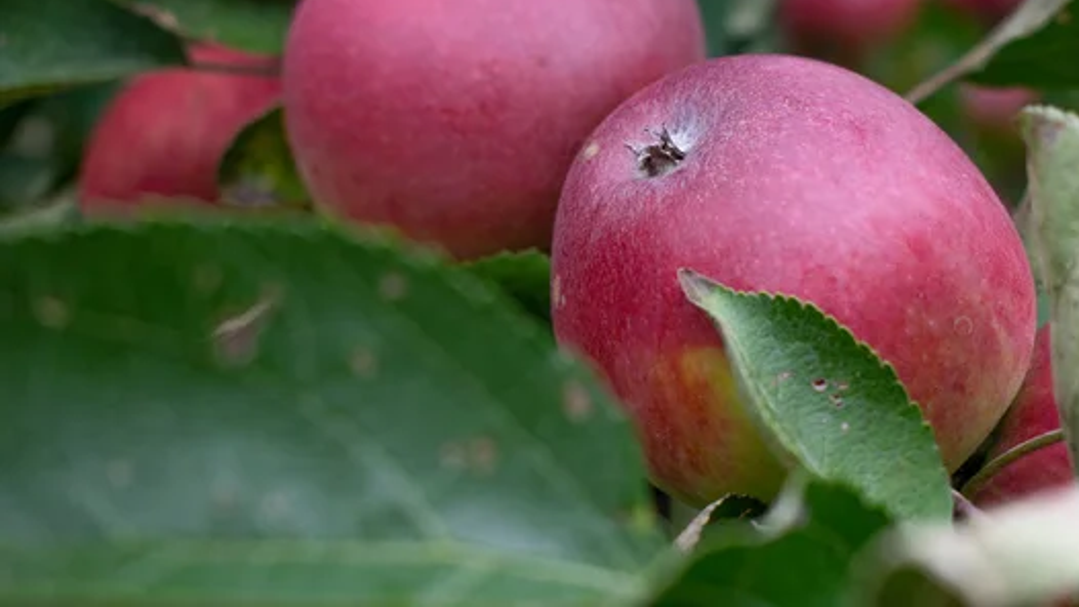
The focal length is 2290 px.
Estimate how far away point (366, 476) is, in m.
0.283
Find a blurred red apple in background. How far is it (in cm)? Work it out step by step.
Location: (173, 130)
Opposite edges: (78, 204), (275, 58)
Apparent size = √((275 - 78)² + (204 - 58)²) = 245 px
Physical size ≈ 5.3 cm
Depth = focal length · physical size / apparent size = 2290 · 5.3 / 245 = 49.5 cm
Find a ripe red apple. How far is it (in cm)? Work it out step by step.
Location: (782, 232)
Opposite edges: (556, 232), (1028, 277)
Apparent size = √((1028 - 556)² + (277 - 232)²) = 474 px
Physical size ≈ 7.0 cm
Depth = focal length · physical size / apparent size = 2290 · 7.0 / 474 = 33.8 cm
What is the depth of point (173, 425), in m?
0.280
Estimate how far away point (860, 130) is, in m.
0.344
